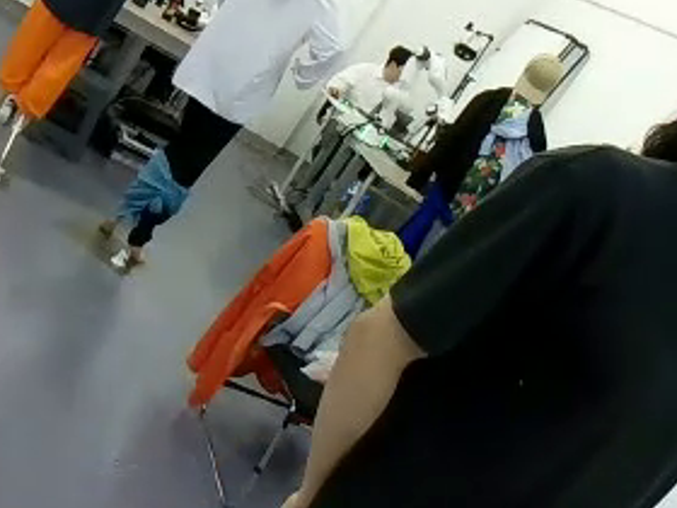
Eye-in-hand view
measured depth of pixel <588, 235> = 75.6 centimeters
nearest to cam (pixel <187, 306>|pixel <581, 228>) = pixel <581, 228>
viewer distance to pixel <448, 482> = 81.7 centimeters
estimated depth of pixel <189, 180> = 337.2 centimeters
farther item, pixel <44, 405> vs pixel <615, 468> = pixel <44, 405>
